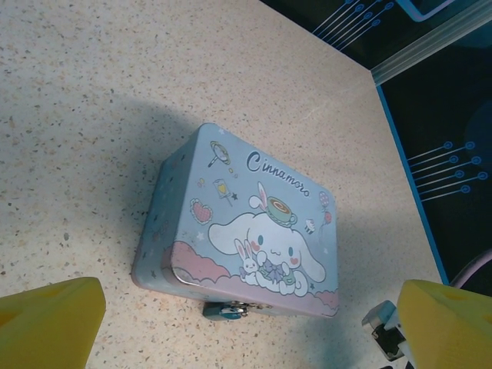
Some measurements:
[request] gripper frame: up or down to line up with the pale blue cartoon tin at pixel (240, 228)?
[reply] down
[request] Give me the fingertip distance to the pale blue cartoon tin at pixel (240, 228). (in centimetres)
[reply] around 13.6 cm
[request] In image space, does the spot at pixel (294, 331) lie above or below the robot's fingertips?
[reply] below
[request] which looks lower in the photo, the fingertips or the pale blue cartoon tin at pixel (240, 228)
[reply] the fingertips
